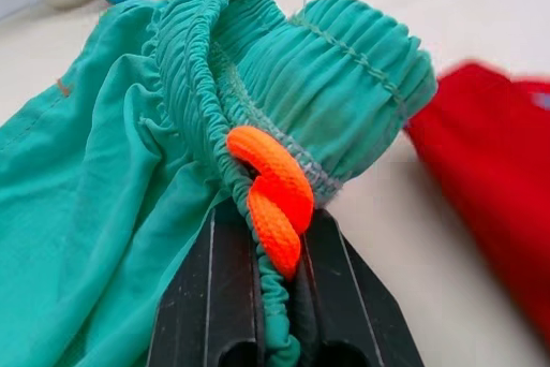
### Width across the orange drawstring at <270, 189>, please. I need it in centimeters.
1.1 centimeters or so.

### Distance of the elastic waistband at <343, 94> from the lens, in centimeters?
7.6 centimeters, roughly.

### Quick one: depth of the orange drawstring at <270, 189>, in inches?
It's roughly 2.7 inches from the lens.

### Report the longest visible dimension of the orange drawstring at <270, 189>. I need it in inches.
I'd put the orange drawstring at <270, 189> at 1.0 inches.

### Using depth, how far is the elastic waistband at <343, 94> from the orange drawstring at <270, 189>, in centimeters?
approx 2.3 centimeters

